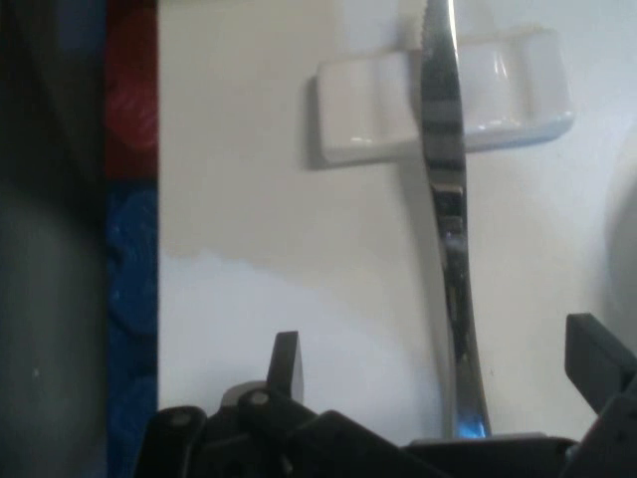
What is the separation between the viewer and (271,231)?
265 mm

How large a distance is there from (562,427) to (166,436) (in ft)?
0.608

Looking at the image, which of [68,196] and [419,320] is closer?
[419,320]

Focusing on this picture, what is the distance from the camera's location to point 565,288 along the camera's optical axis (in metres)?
0.250

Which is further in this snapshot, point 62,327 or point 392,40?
point 62,327

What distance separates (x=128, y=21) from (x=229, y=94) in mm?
270

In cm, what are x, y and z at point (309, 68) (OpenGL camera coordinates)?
(-0.5, 7.7, -27.2)

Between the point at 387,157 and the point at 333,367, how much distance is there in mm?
93

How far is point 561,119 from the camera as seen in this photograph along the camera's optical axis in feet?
0.789

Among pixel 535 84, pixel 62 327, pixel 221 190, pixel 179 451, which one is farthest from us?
pixel 62 327

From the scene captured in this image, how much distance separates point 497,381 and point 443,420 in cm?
2.7

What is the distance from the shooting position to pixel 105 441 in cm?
49.1

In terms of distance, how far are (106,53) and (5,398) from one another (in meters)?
0.278

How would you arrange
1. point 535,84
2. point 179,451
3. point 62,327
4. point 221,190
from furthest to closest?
point 62,327 > point 221,190 > point 535,84 > point 179,451

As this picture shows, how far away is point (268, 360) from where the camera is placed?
25.7cm

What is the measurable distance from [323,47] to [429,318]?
0.129m

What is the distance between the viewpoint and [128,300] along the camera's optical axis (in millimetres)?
478

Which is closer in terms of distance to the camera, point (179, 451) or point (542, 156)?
point (179, 451)

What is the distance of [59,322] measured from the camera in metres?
0.463

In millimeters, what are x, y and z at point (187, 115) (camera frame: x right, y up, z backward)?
(-60, 56, -275)

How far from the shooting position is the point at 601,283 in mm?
249

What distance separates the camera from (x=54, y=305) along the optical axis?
457mm

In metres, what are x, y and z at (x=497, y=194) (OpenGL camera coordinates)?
(0.076, 0.019, -0.257)
